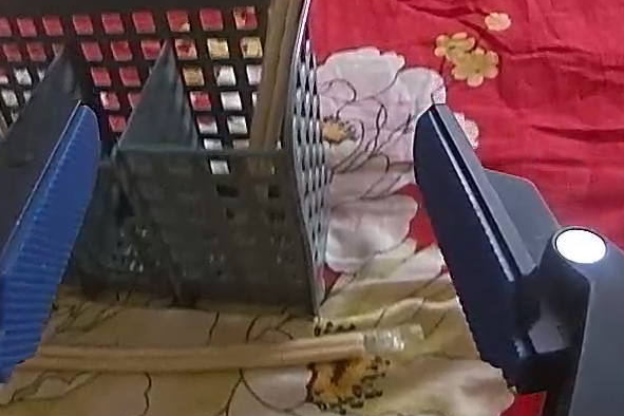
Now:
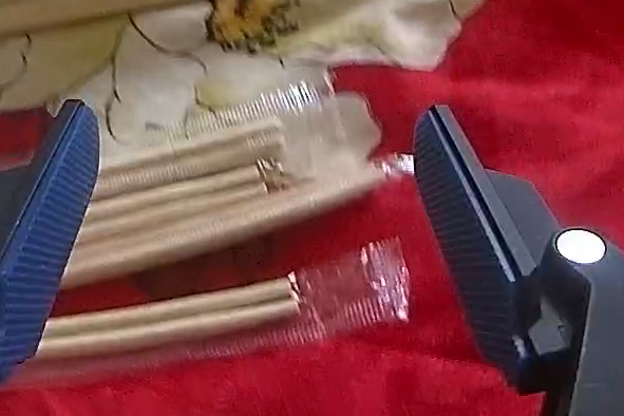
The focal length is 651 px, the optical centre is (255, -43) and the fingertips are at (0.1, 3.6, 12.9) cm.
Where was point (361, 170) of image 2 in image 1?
out of view
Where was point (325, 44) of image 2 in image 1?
[404, 413]
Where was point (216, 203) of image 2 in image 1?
out of view
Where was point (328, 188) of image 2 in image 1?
out of view
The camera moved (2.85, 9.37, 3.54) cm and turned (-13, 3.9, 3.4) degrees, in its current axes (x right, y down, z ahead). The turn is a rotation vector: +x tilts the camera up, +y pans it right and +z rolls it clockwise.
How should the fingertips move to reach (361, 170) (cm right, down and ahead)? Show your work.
In image 1: out of view, so can't triangulate
Depth by eye ~ 16.3 cm
Right of the camera ~ 2.8 cm
Down from the camera ~ 5.6 cm
Offset = (right, down, depth) - fingertips = (2.8, 5.6, 16.3) - (0.1, 3.6, 12.9) = (2.7, 2.0, 3.4) cm
Between the fingers? no
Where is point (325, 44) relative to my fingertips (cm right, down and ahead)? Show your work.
In image 1: (404, 413)
Lens distortion: too large to triangulate
Depth by eye ~ 19.9 cm
Right of the camera = (x - centre x) * depth / focal length = (325 - 255) * 19.9 / 651 = 2.1 cm
Down from the camera = (y - centre y) * depth / focal length = (44 - (-43)) * 19.9 / 651 = 2.7 cm
Offset = (right, down, depth) - fingertips = (2.1, 2.7, 19.9) - (0.1, 3.6, 12.9) = (2.0, -0.9, 7.0) cm
Between the fingers? no
